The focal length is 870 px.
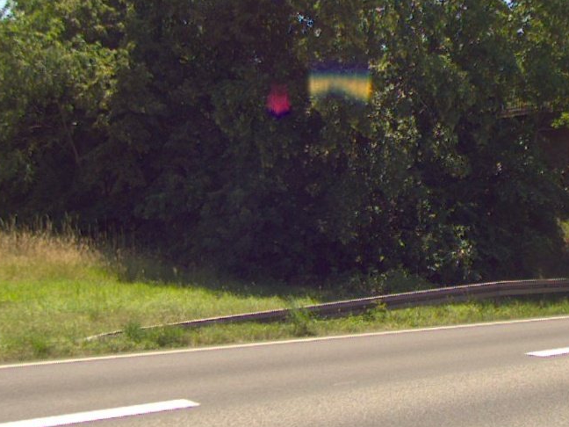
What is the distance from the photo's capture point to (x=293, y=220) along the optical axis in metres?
25.9

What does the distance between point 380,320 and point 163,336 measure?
4.91m

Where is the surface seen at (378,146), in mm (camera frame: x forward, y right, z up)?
(25067, 2679, 1833)

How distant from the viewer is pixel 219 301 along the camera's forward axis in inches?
710

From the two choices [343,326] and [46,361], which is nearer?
[46,361]

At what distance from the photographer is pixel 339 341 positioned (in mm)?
13175

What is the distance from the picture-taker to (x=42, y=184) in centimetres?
2823

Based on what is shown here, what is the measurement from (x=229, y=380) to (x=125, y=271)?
13.2 meters

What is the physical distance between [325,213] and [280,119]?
293 centimetres

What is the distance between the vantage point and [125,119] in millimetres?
25485

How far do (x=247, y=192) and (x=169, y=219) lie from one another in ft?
12.5

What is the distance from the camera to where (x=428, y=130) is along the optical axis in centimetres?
2569

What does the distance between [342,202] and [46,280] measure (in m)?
8.96

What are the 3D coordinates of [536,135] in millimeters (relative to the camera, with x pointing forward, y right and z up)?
(31253, 8982, 2658)

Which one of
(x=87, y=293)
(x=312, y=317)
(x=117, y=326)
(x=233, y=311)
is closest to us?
(x=117, y=326)

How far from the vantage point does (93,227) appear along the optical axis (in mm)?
27093

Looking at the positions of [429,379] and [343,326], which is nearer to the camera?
[429,379]

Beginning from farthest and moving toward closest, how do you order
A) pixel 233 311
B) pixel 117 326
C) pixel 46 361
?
pixel 233 311 → pixel 117 326 → pixel 46 361

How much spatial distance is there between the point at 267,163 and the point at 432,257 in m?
5.63

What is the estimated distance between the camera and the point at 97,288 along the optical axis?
18.9m

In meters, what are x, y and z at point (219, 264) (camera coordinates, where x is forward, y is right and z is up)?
(24.12, -1.81, -1.38)

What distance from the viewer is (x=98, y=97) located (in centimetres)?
2541

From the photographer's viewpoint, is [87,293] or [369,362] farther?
[87,293]
